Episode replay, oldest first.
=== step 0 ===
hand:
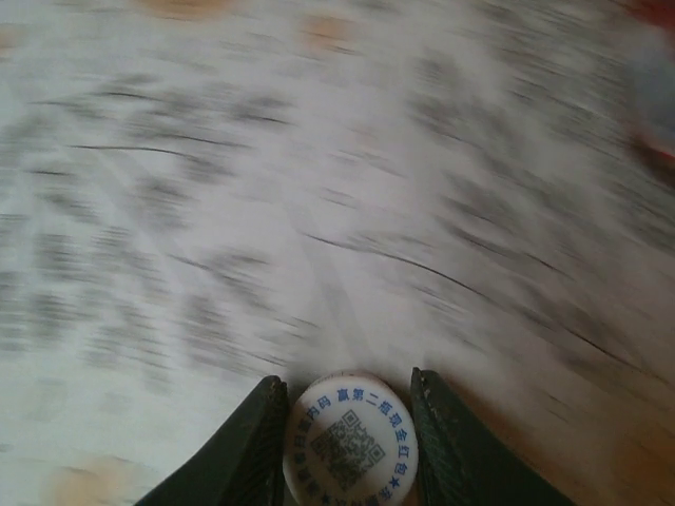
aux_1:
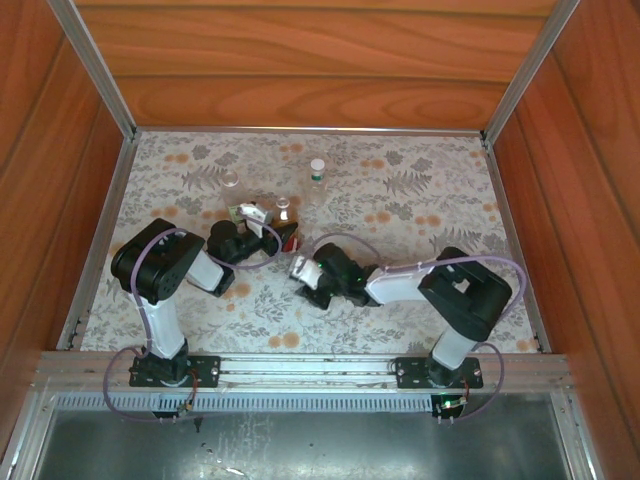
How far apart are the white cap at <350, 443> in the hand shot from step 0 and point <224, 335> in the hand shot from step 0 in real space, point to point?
approx. 4.0 cm

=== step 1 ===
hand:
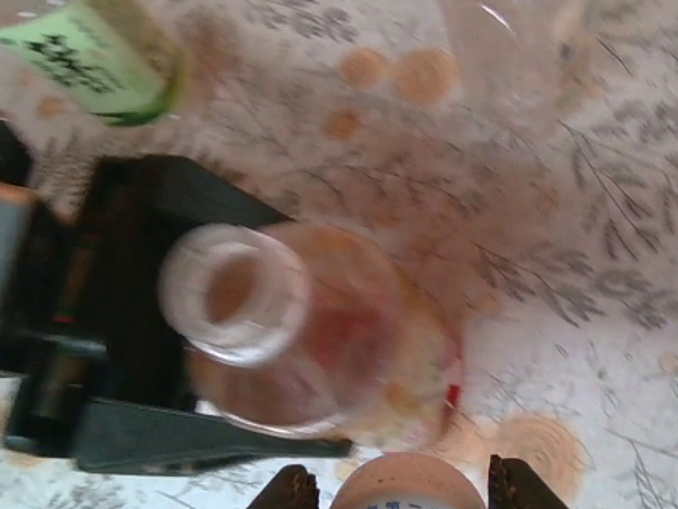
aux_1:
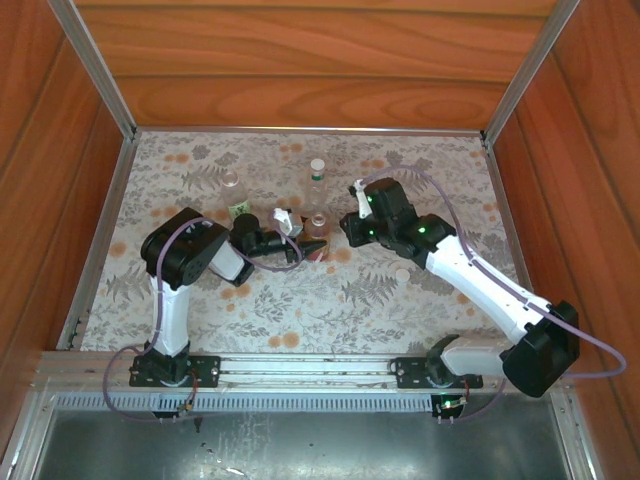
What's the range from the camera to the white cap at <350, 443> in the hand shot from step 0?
approx. 8.5 cm

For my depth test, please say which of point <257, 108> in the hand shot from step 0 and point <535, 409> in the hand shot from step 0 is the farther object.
point <257, 108> in the hand shot from step 0

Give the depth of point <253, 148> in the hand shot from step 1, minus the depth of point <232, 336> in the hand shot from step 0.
26.9 cm

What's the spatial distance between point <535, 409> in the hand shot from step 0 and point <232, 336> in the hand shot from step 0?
approx. 7.5 cm

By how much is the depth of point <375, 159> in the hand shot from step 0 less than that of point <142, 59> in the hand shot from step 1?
21.4 cm

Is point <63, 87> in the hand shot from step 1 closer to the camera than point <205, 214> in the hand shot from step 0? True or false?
false

